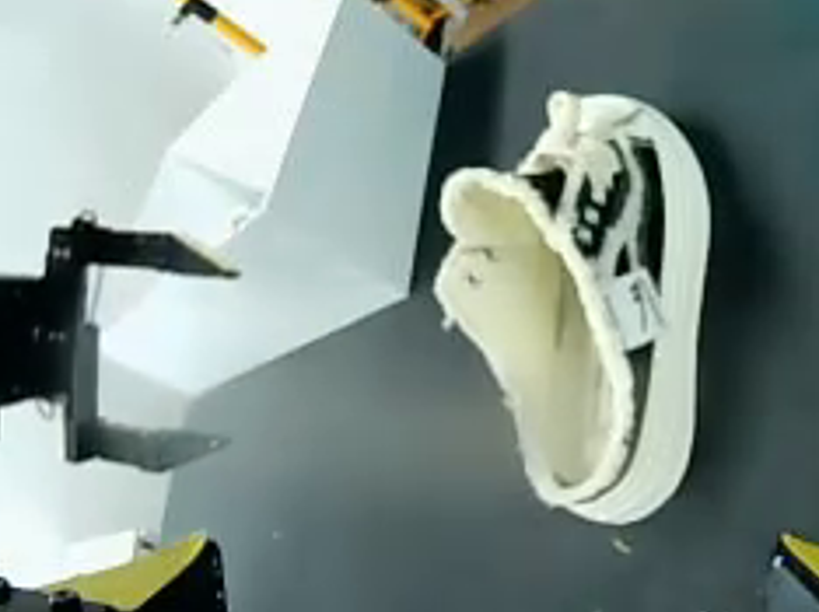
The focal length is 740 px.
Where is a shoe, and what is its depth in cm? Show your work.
Position in the image: (572, 225)
Opposite edges: (438, 296), (699, 316)
Span in pixels = √((699 - 438)² + (316 - 296)²) = 262 px
Physical span ≈ 13.0 cm
Depth = focal length × physical span / span in pixels = 740 × 13.0 / 262 = 36.7 cm
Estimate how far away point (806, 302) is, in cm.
34.6
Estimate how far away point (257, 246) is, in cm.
54.0
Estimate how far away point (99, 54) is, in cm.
166.2
